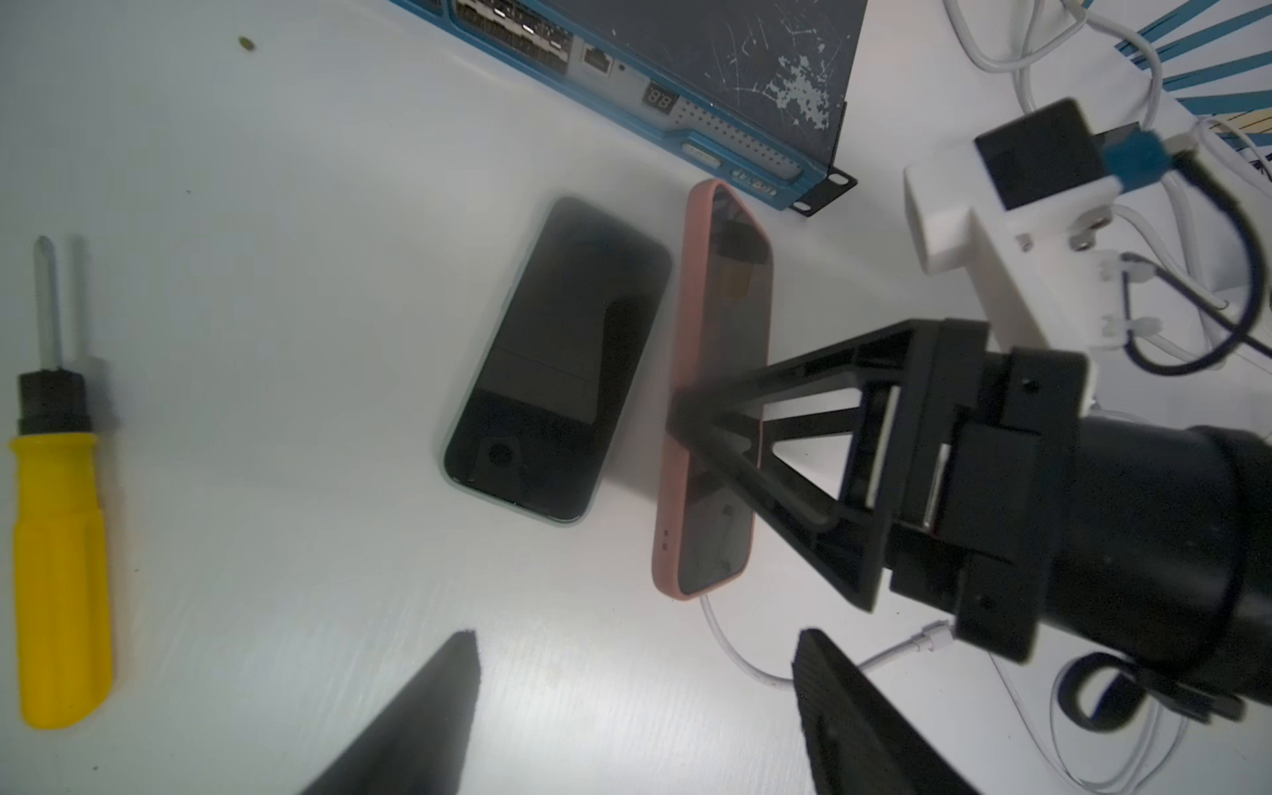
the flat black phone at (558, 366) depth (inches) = 8.5
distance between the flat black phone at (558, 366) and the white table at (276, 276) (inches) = 5.0
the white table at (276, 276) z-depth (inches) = 7.6
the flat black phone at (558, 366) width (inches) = 2.8
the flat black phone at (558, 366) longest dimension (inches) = 5.8
